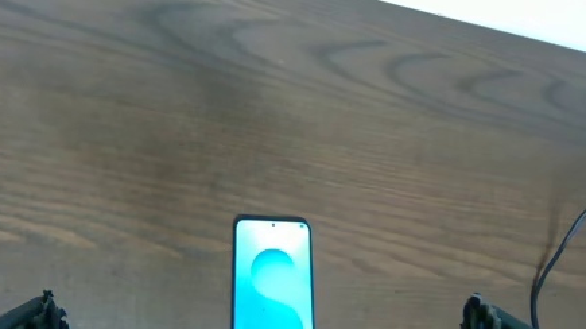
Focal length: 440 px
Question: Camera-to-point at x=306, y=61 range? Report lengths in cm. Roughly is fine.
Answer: 51

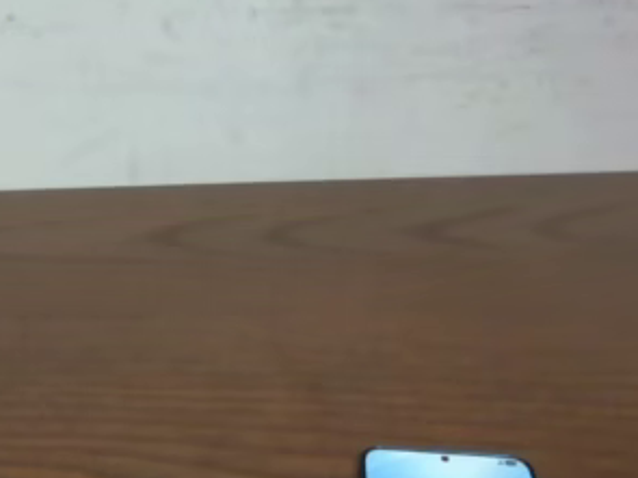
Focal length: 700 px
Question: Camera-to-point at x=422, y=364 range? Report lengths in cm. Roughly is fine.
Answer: 40

